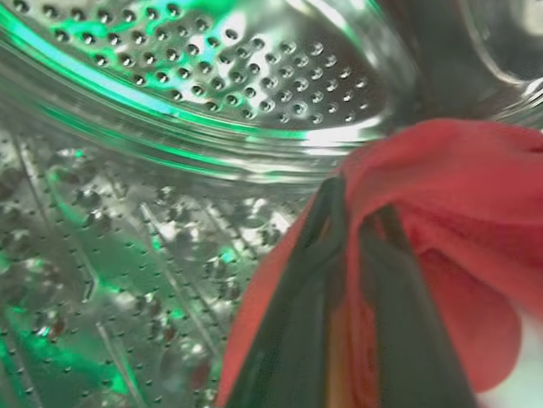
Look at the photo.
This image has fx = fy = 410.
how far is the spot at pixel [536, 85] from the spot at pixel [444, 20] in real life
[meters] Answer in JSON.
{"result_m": 0.090}

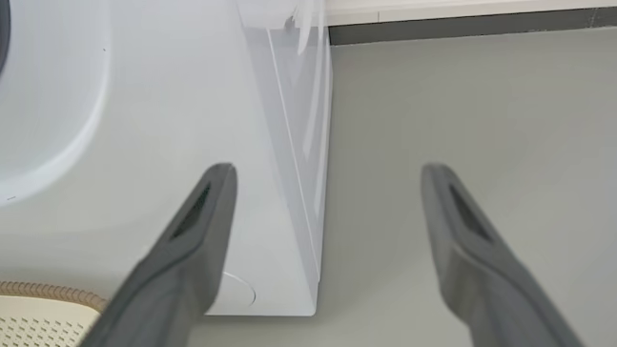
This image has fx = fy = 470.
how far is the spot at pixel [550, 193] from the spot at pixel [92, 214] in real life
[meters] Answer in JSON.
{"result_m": 0.554}

